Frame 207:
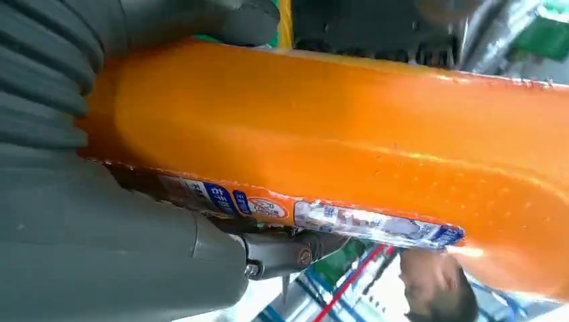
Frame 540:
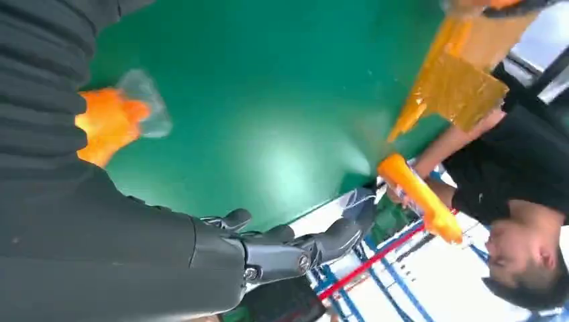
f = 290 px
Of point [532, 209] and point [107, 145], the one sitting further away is point [532, 209].
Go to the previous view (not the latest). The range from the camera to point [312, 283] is 1.97 metres.
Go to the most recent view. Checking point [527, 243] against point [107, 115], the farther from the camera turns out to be point [527, 243].
